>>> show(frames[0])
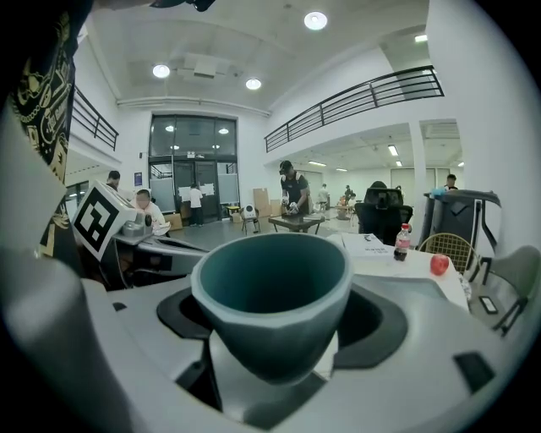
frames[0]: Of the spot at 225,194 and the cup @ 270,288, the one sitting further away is the spot at 225,194.
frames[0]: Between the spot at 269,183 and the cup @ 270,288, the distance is 609 centimetres.
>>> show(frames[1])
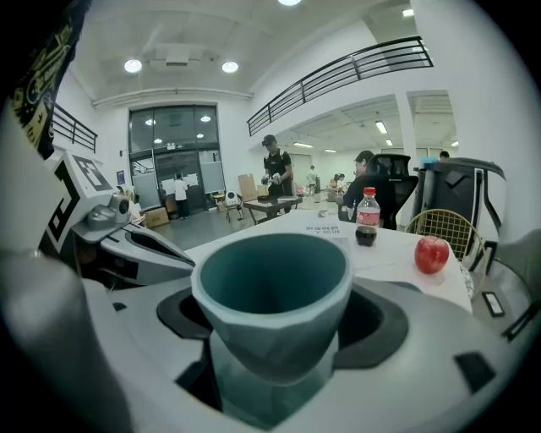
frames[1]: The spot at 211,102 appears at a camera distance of 392 centimetres.
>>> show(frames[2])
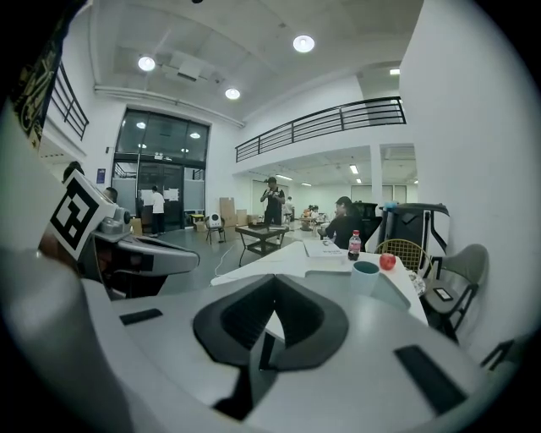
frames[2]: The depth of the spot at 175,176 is 403 centimetres.
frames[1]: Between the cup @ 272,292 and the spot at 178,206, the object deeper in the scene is the spot at 178,206.
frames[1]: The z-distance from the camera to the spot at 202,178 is 462 centimetres.
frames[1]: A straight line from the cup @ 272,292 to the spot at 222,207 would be 487 centimetres long.
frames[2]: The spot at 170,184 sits 393 centimetres from the camera.
